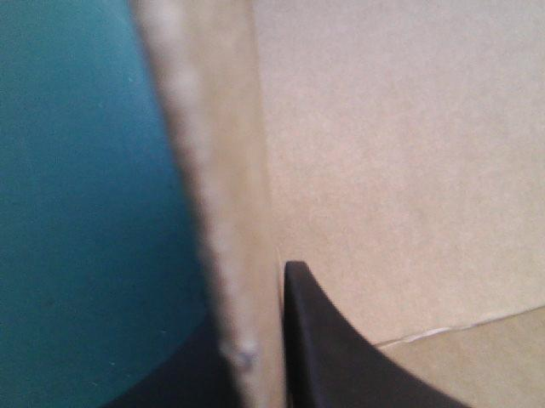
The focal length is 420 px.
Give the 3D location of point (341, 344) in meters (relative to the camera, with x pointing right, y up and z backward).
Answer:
(0.013, -0.029, -0.076)

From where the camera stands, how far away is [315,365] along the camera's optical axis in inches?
2.73

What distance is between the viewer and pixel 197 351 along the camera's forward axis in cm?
7.5

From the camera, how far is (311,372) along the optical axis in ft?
0.220

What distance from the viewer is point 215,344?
7.7cm

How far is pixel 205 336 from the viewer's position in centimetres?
8.0

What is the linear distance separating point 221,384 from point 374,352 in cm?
2.7

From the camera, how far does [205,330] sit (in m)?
0.082

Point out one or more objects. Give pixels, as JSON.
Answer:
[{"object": "board", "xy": [400, 170]}, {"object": "teal-green cover", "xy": [85, 170]}]

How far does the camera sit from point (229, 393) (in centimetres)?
6.1

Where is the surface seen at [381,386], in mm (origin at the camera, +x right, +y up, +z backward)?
(16, -30, -62)

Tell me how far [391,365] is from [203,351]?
32mm

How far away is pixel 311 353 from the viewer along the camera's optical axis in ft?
0.240
